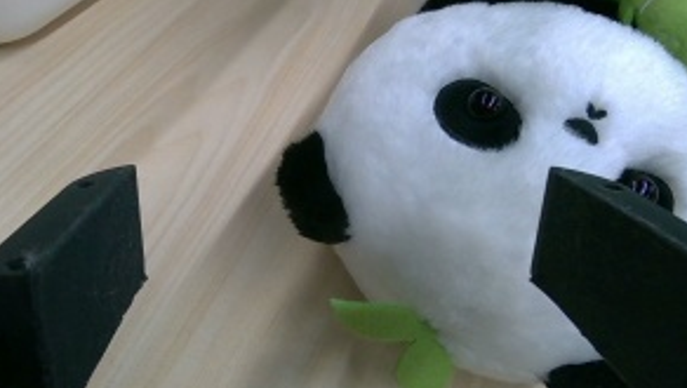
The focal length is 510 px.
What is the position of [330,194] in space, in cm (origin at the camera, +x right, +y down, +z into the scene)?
(-0.4, 0.0, 16.1)

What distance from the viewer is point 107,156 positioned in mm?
216

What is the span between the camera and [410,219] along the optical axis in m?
0.15

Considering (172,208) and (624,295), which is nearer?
(624,295)

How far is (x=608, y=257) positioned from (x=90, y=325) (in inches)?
3.07

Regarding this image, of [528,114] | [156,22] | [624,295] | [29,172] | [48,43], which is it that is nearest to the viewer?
[624,295]

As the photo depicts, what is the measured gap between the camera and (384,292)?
160 millimetres

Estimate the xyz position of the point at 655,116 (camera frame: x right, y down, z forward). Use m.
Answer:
(0.082, -0.021, 0.142)

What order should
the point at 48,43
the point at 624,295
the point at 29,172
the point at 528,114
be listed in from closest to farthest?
the point at 624,295, the point at 528,114, the point at 29,172, the point at 48,43

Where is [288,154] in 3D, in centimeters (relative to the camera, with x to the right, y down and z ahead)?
(-1.9, -1.4, 17.5)

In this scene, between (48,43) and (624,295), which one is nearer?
(624,295)

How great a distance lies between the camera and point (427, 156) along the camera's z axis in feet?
0.48

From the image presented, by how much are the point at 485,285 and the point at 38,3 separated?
0.23 meters

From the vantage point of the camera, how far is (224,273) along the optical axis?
20.4 cm

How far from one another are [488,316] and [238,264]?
103 mm

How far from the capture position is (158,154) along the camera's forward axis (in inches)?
8.80

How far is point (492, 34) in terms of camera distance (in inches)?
6.21

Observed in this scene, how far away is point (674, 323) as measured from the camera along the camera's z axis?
69 millimetres

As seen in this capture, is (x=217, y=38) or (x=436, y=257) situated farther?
(x=217, y=38)

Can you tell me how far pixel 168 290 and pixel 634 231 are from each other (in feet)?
0.54

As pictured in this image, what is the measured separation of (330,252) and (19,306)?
0.16 metres

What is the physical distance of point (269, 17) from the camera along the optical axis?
11.30 inches

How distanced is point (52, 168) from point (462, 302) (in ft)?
0.57
